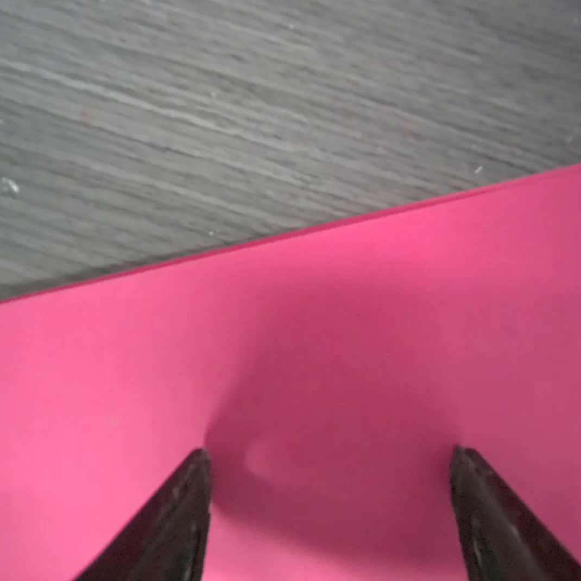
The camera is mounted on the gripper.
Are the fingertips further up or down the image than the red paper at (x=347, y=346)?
down
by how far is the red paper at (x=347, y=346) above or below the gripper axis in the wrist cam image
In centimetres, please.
3.0 cm up
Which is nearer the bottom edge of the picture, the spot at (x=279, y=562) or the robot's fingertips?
the spot at (x=279, y=562)
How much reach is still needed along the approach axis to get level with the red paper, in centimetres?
0.9 cm
